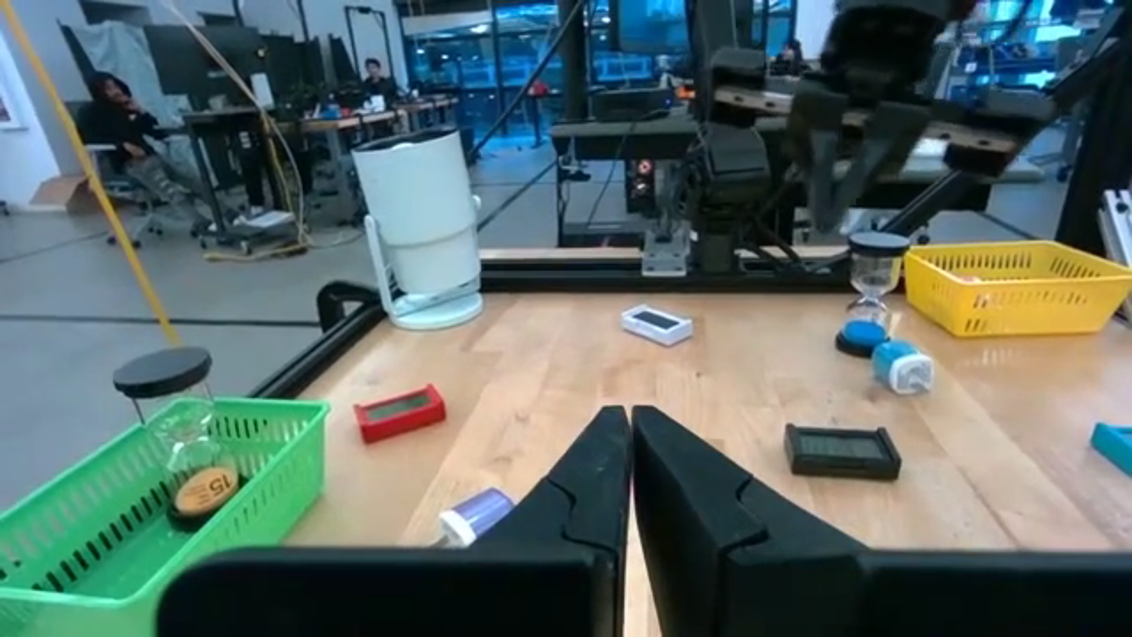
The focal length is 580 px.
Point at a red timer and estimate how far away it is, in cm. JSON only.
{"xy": [391, 416], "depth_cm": 41.8}
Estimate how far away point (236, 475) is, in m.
0.36
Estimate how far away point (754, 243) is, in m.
0.69
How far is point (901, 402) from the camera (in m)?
0.42
